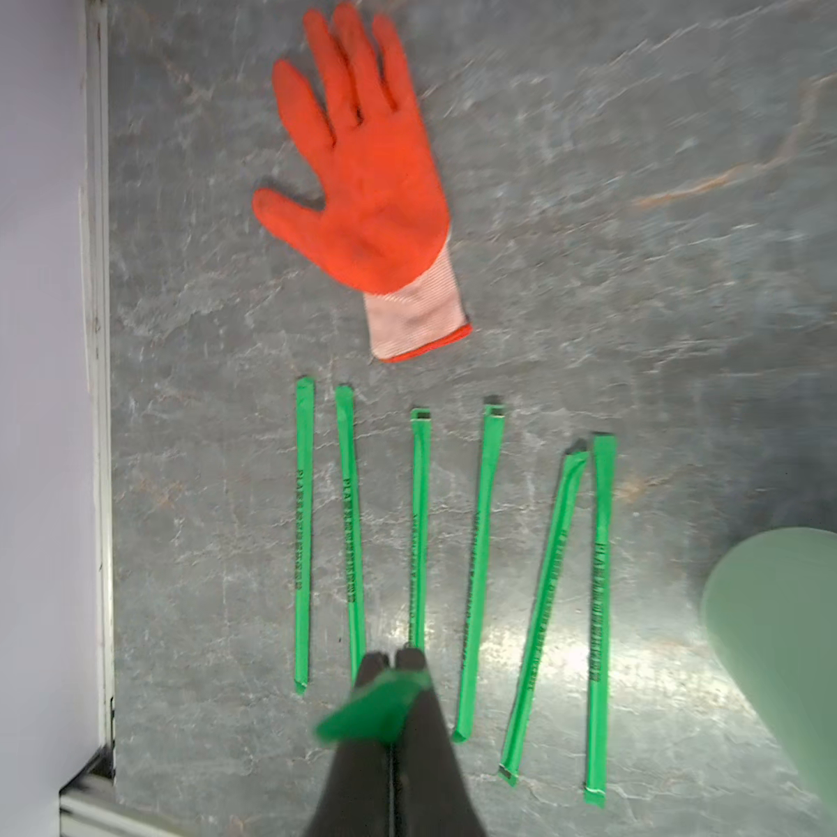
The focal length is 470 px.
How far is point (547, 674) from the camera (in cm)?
33.1
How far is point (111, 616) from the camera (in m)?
0.430
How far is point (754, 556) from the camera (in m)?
0.276
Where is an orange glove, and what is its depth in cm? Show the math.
Location: (376, 236)
Edges: (256, 213), (434, 163)
Size in the image = sqrt((434 - 256)^2 + (213 - 163)^2) = 185 px
Actual size: about 13.0 cm
Distance from the camera = focal length * actual size / size in the image = 470 * 13.0 / 185 = 33.0 cm
